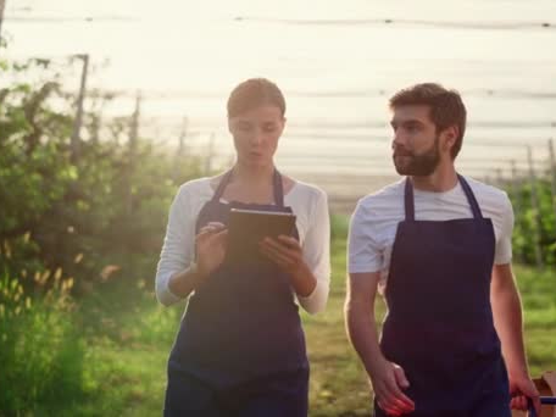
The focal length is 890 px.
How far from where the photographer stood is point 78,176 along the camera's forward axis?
12479 millimetres

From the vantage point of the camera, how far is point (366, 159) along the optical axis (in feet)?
91.3

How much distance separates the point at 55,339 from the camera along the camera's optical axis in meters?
7.49

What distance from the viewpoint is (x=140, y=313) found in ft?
38.2

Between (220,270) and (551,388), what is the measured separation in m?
1.26

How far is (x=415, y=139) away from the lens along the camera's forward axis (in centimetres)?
285

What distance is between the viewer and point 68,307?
909 cm

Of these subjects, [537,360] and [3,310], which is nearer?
[3,310]

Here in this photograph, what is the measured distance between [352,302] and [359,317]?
0.19 ft

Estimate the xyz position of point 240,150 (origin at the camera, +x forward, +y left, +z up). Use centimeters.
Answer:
(289, 12, 19)

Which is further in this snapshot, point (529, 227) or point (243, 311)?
point (529, 227)

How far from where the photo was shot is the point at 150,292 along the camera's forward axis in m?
13.9

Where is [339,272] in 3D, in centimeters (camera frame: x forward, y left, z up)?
(2444, -170, -177)

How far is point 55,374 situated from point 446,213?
4.84 m

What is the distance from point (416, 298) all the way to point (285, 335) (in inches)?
17.1

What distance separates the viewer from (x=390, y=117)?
9.63 feet

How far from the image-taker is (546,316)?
1286 centimetres

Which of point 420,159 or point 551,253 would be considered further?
point 551,253

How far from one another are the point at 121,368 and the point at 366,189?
3104cm

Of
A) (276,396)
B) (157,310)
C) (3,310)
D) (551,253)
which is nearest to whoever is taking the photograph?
(276,396)

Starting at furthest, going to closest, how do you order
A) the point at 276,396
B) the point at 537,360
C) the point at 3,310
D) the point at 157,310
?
the point at 157,310
the point at 537,360
the point at 3,310
the point at 276,396

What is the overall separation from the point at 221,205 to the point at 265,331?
437mm

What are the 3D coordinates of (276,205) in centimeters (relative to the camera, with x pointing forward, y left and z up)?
(291, 1, 1)
